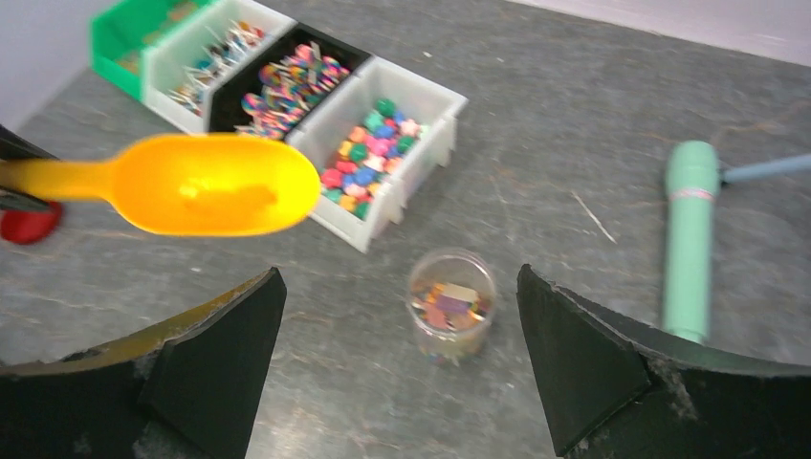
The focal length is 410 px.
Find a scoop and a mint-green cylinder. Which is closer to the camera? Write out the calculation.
Scoop: pixel (218, 184), depth ≈ 25.7 cm
Mint-green cylinder: pixel (690, 176), depth ≈ 40.0 cm
Compare the depths: 25.7 < 40.0
Closer: scoop
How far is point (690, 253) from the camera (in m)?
0.370
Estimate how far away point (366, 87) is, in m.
0.454
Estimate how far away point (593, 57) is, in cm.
53.8
